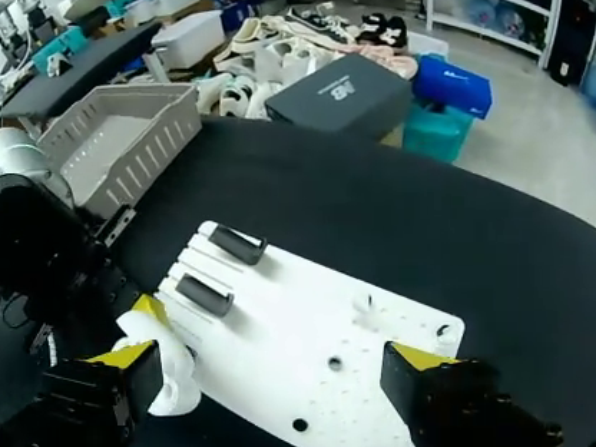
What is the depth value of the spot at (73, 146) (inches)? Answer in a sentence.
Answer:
From the viewpoint of this photo, the spot at (73, 146) is 20.2 in away.
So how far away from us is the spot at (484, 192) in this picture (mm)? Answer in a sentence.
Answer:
The spot at (484, 192) is at a depth of 319 mm.
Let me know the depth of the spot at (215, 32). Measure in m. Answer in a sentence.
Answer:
The camera sees the spot at (215, 32) at a depth of 1.474 m.
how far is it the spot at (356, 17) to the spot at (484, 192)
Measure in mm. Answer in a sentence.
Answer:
The distance separating the spot at (356, 17) and the spot at (484, 192) is roughly 3001 mm.
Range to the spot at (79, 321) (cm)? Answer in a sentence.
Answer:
Relative to the camera, the spot at (79, 321) sits at a depth of 14.5 cm.
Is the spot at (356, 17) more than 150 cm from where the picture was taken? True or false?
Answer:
True
